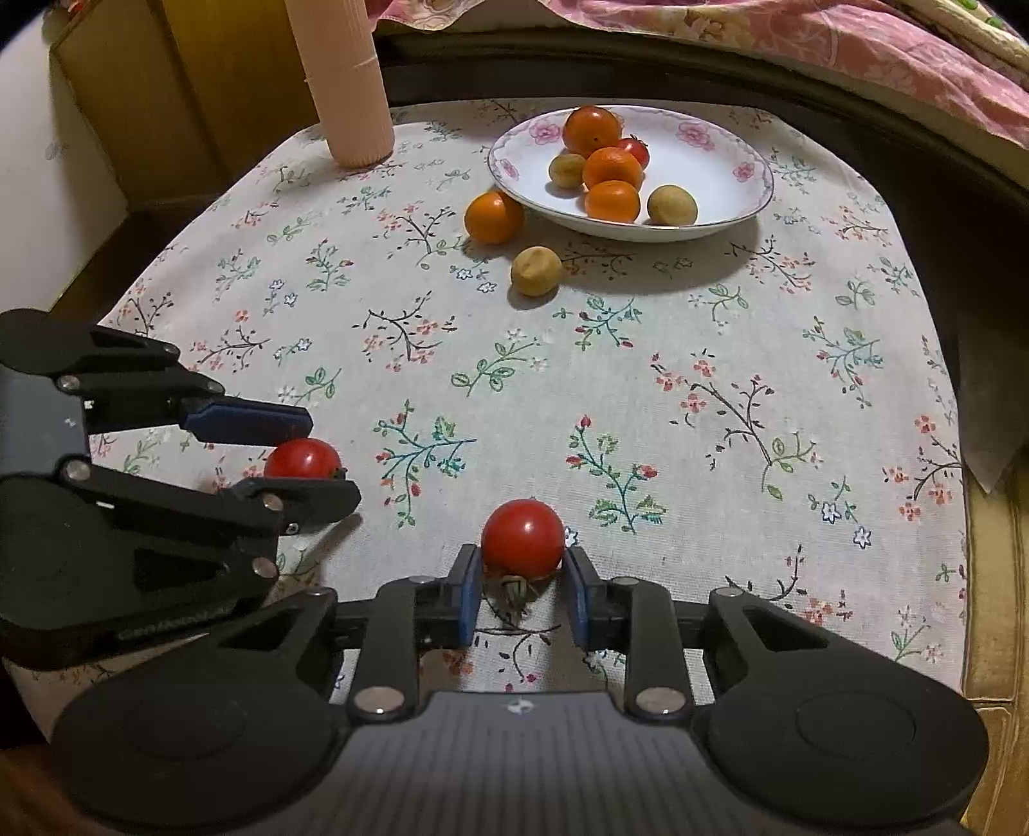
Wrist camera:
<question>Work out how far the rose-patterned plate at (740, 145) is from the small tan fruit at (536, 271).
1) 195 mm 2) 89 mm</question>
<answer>1</answer>
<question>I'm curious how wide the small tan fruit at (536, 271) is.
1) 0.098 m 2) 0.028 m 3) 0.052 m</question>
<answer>2</answer>
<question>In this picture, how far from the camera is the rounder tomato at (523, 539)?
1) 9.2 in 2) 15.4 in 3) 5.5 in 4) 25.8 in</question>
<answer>3</answer>
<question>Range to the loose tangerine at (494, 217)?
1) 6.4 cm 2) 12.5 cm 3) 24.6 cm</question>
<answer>3</answer>
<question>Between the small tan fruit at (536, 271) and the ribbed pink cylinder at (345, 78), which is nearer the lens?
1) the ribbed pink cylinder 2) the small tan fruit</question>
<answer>2</answer>
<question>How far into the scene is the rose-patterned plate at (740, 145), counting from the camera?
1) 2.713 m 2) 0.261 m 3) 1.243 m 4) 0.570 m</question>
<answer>2</answer>
